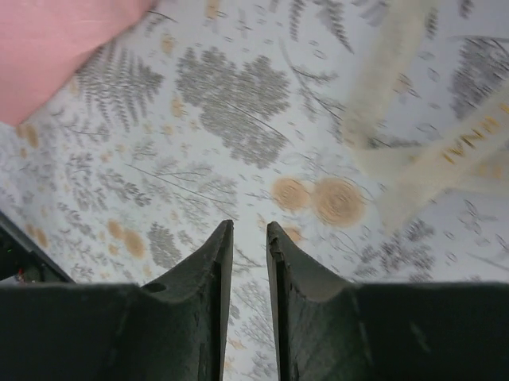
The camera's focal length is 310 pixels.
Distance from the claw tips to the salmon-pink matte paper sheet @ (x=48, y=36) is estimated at 34.5 cm.
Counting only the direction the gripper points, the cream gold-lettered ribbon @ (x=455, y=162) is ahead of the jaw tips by 5.3 cm.
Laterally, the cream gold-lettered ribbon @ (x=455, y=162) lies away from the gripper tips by 12.9 cm right.
